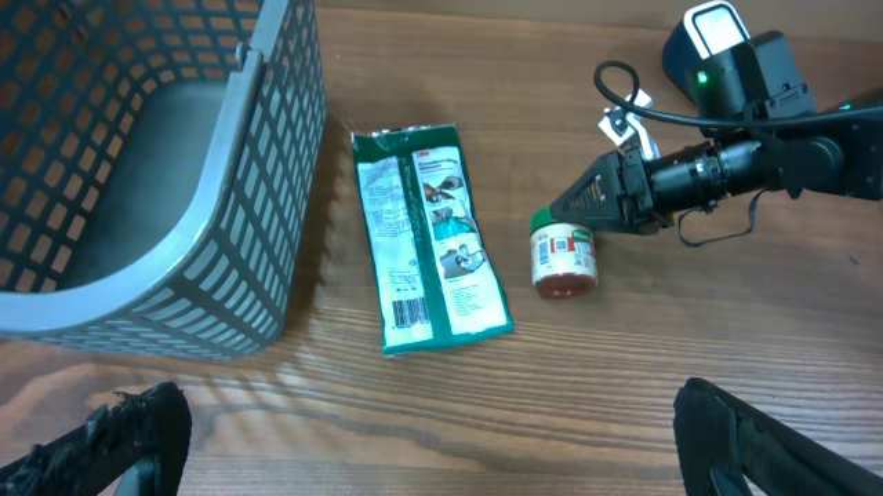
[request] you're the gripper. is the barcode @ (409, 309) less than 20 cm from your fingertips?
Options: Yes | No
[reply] No
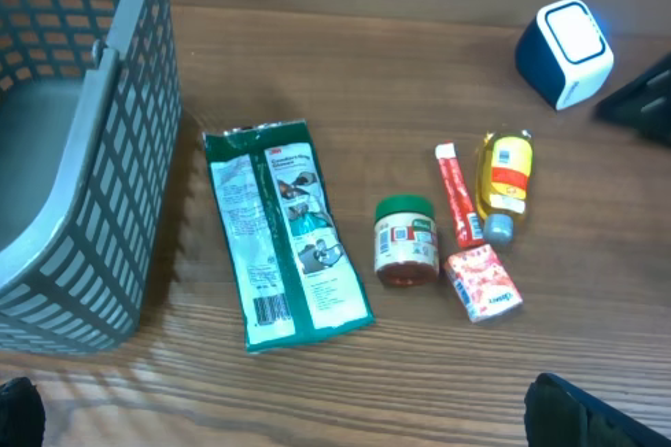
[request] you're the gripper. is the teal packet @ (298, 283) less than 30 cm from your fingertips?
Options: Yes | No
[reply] No
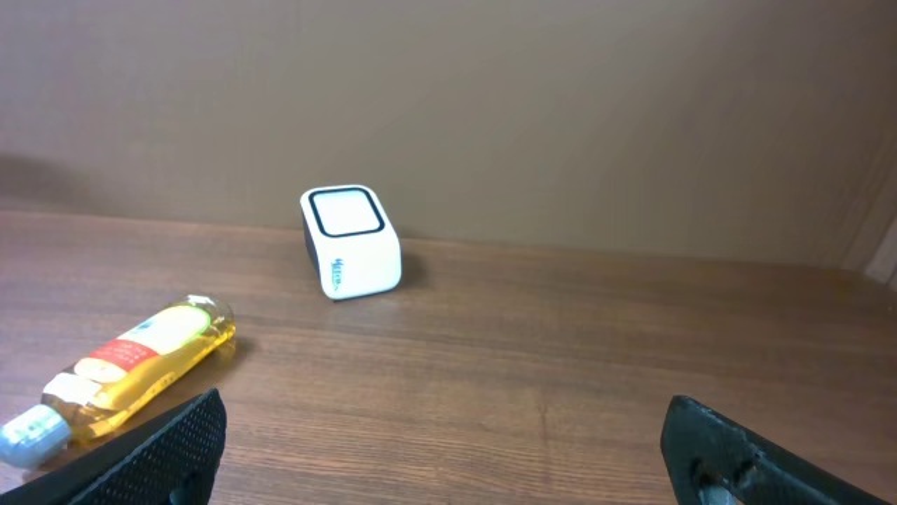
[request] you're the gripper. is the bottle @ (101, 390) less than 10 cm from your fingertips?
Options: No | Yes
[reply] No
